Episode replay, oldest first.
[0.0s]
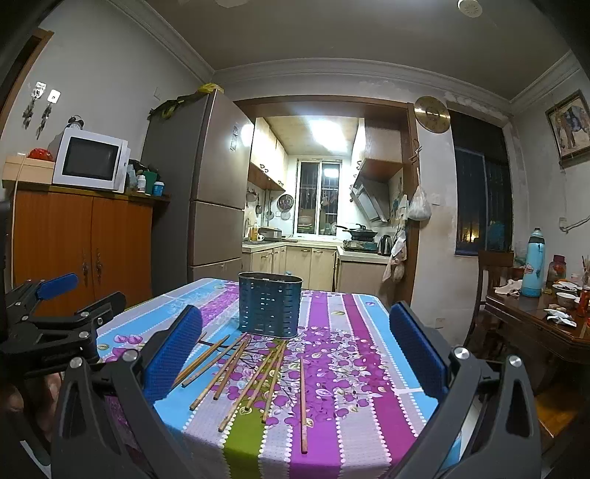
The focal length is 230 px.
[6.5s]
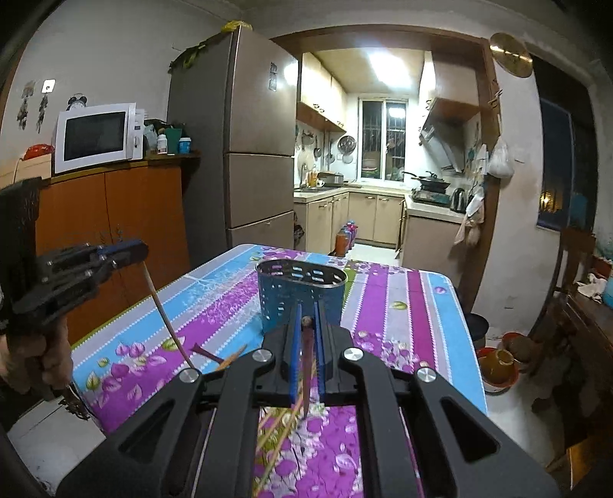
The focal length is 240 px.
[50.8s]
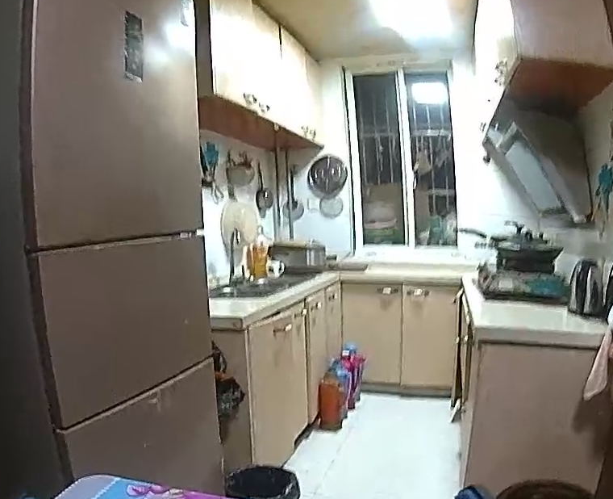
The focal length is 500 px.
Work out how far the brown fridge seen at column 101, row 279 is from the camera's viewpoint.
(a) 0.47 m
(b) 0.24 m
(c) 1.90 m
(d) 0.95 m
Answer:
d
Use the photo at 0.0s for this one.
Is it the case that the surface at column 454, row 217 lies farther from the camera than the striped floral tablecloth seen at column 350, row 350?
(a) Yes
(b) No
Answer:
a
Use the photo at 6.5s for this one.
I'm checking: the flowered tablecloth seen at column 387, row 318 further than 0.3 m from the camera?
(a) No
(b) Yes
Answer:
b
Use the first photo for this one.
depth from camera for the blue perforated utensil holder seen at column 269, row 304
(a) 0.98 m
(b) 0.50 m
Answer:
b
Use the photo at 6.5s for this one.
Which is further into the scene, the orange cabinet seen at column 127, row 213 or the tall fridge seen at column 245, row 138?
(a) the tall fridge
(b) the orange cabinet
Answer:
a
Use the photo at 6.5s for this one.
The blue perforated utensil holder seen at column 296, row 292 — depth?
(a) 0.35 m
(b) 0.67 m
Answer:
a
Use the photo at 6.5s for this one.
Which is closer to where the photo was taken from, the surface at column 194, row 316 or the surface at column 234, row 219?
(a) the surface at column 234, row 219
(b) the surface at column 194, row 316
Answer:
b
